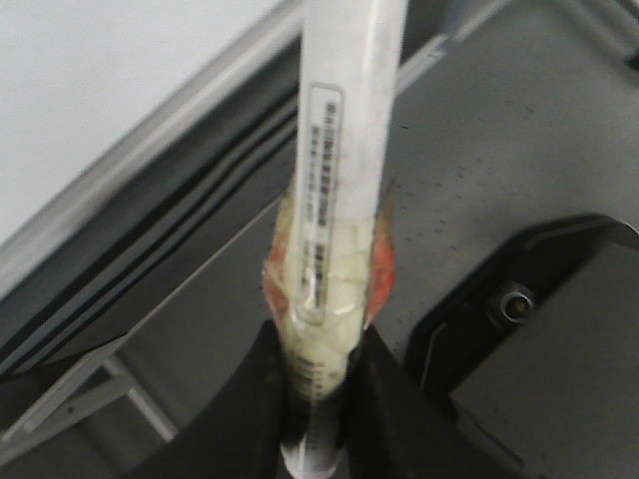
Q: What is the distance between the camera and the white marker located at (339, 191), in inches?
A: 3.1 in
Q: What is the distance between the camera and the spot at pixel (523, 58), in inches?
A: 39.9 in
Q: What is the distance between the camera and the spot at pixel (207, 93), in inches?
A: 8.9 in
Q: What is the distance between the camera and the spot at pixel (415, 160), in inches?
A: 39.7 in
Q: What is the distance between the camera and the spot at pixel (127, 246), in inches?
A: 14.5 in
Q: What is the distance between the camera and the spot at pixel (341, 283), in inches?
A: 3.4 in
